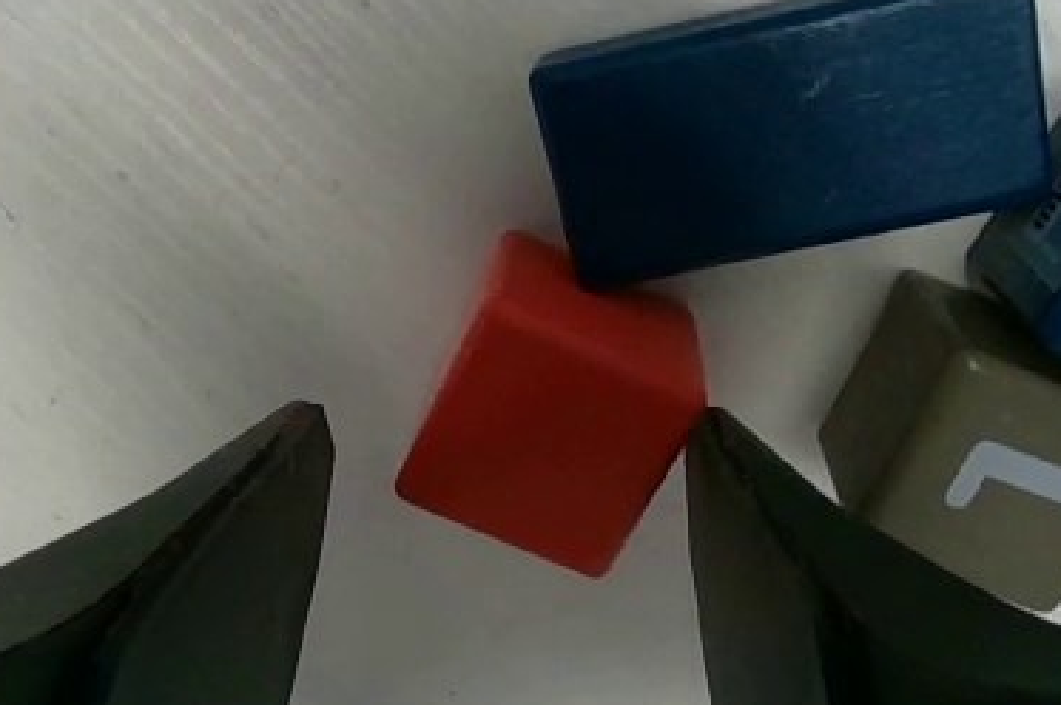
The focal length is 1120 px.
- After a left-right flip of the image, is the long blue brick at (797, 120) to the left or right of the red cube at (553, 402)?
- Left
- Would pulling the long blue brick at (797, 120) toward the red cube at (553, 402) mean dragging it to the right in the image?
- No
- If the image is covered over from the bottom upward, is the red cube at (553, 402) hidden before the long blue brick at (797, 120)?
- Yes
